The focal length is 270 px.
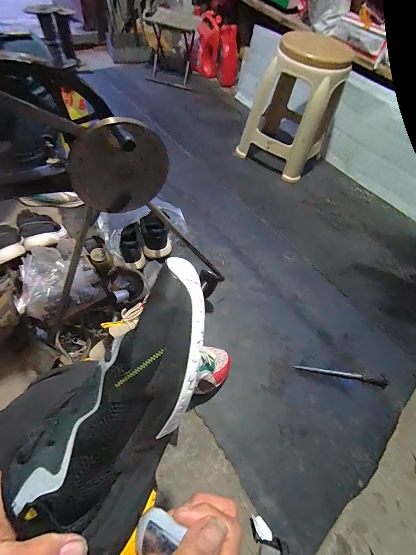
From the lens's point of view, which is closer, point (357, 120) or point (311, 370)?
point (311, 370)

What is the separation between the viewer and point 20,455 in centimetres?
19.3

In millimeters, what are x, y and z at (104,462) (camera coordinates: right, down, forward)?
(-78, 141, 209)

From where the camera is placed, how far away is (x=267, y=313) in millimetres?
827

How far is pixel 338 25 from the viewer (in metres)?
1.00

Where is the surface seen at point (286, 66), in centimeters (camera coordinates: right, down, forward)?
(27.2, -73.5, 95.6)

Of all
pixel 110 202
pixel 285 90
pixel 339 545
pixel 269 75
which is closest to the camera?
pixel 110 202

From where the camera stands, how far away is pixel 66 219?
0.92 meters

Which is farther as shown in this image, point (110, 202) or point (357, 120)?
point (357, 120)

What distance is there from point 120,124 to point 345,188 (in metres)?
1.05

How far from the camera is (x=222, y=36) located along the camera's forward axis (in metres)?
1.32

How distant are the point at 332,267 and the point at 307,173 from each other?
1.574 feet

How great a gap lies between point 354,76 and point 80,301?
123.2cm

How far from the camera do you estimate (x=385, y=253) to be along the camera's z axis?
0.99 metres

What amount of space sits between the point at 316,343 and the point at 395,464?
322 millimetres

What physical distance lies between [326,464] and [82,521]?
2.054 feet

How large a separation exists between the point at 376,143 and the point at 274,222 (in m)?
0.57

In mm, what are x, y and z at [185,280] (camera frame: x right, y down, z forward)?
(-17, 2, 211)

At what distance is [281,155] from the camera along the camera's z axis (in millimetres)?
1074

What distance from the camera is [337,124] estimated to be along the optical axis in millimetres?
1131

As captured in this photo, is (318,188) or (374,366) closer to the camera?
(374,366)

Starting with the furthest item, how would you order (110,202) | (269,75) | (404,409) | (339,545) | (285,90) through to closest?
(285,90)
(269,75)
(404,409)
(339,545)
(110,202)

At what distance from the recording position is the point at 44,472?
0.19 metres
